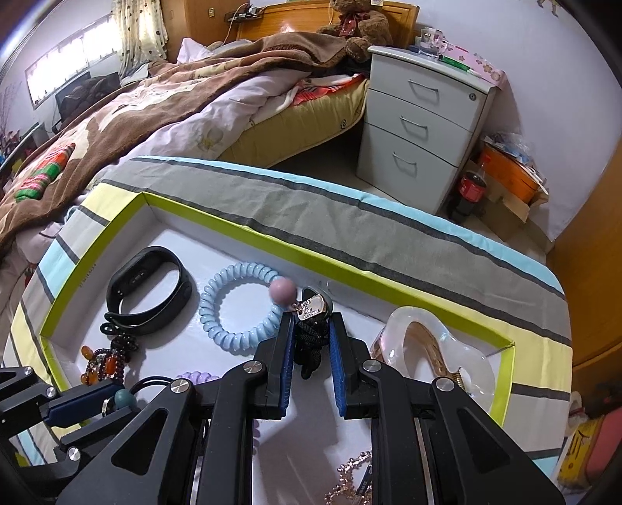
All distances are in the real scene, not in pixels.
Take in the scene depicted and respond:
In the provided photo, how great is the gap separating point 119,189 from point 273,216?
0.210 meters

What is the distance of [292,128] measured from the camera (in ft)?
2.043

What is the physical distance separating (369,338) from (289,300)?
0.050 m

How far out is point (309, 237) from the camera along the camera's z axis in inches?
6.55

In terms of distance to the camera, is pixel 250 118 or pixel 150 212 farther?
pixel 250 118

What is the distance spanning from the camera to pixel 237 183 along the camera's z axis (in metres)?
0.198

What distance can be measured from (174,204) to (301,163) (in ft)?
3.114

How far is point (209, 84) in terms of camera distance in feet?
1.883

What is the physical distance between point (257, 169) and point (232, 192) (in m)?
0.038

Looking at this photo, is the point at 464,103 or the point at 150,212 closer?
the point at 150,212

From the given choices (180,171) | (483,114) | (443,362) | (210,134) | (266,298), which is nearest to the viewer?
(443,362)

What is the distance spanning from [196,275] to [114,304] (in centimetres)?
6.4

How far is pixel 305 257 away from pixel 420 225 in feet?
0.350

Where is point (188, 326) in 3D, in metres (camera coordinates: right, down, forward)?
(-0.072, 0.040, 0.127)

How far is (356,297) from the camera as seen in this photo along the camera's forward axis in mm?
126

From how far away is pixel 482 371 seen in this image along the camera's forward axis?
7.4 cm

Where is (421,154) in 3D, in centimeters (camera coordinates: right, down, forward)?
(38.3, -36.3, 69.5)

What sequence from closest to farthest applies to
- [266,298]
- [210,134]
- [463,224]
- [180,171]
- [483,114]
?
1. [266,298]
2. [180,171]
3. [210,134]
4. [483,114]
5. [463,224]

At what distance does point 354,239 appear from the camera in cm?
16.6

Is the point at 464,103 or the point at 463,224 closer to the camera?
the point at 464,103

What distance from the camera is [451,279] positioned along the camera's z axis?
5.84 inches

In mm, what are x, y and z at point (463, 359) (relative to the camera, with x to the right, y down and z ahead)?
(69, 44, 84)

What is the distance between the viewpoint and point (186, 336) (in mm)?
123
